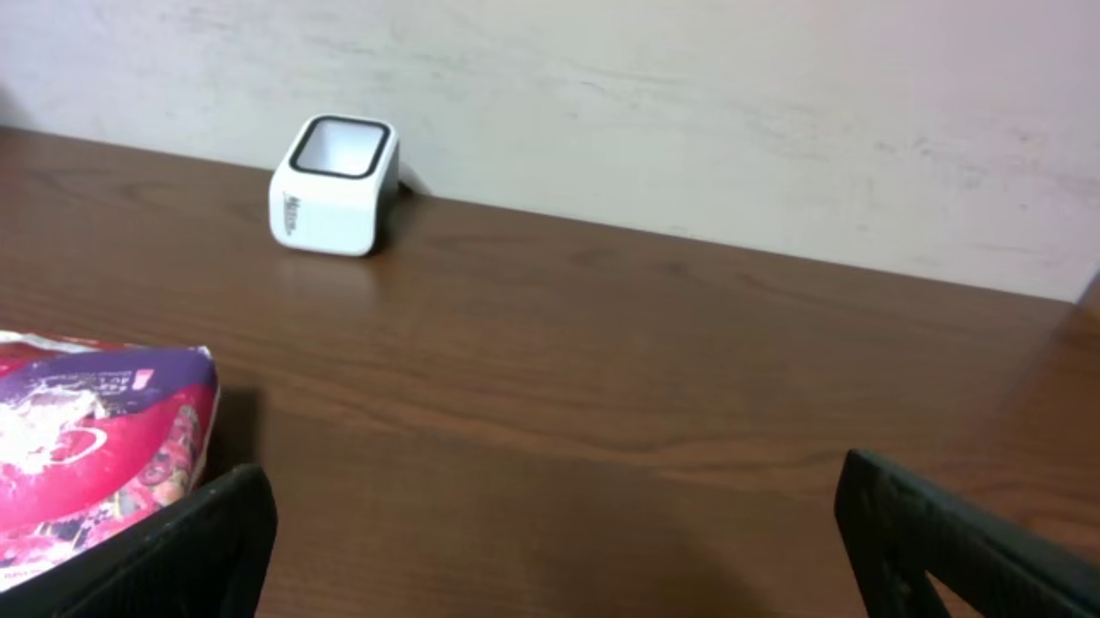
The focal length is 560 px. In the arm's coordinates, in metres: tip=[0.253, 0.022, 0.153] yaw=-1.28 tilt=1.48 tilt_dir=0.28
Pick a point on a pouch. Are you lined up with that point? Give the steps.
Pouch: at (95, 445)
Spot straight below the gripper: below the image
Offset right in the image ≈ -0.162 m
Offset up in the image ≈ 0.090 m
Image right, in the arm's axes = (cos(yaw), sin(yaw)) = (cos(-1.28), sin(-1.28)) = (0.287, -0.958)
Image up, in the arm's axes = (-sin(yaw), cos(yaw)) = (0.958, 0.287)
Move = offset right × image right + offset up × image up = -0.162 × (0.287, -0.958) + 0.090 × (0.958, 0.287) = (0.040, 0.181) m
New position = tip + move = (0.253, 0.022) + (0.040, 0.181) = (0.293, 0.203) m
Distance to move = √(0.040² + 0.181²) = 0.185 m
Lined up (within 0.02 m)? 0.185 ≥ 0.02, so no
